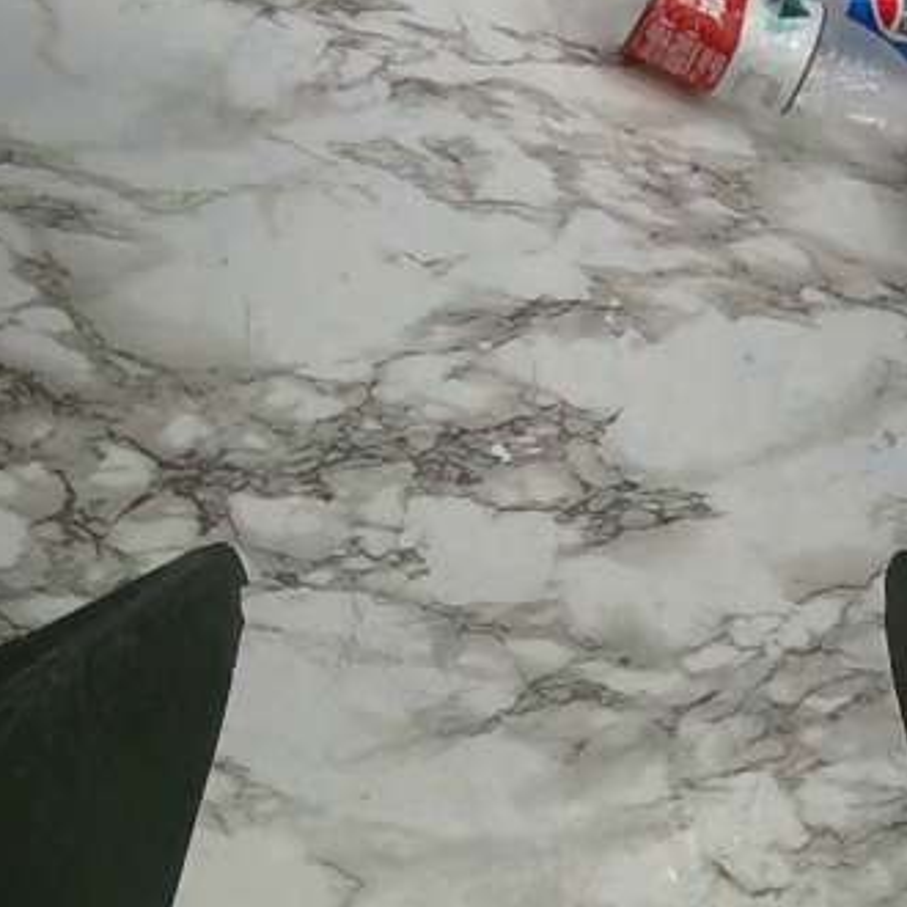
right shift needed to reach the bottle located at <685, 12>?
(A) No
(B) Yes
(B)
Approach-axis distance from fingertips to the bottle located at <685, 12>, please.
(A) 73.8 cm
(B) 40.5 cm
(C) 22.3 cm
(B)
